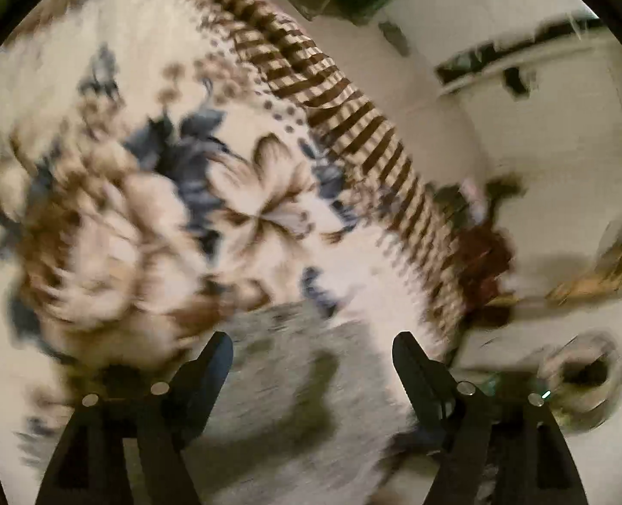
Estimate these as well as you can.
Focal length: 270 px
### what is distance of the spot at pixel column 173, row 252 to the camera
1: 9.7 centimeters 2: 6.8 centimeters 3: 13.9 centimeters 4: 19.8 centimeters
4

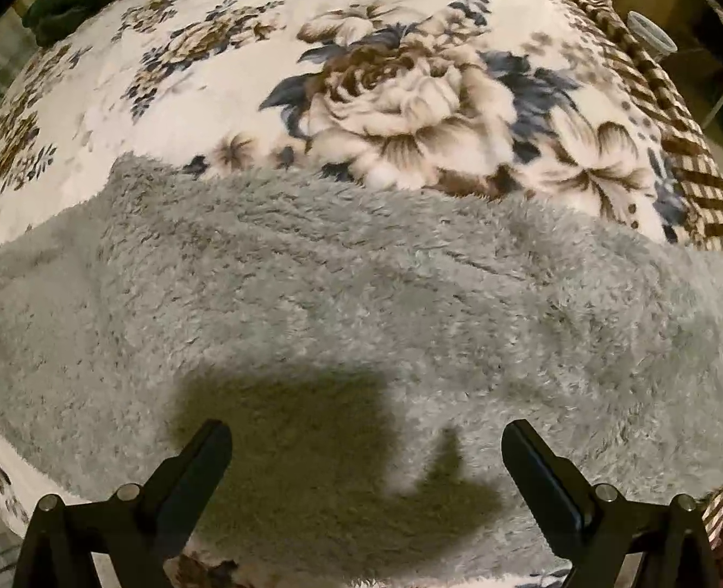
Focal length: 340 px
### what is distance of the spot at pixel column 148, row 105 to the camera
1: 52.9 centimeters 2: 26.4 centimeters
2

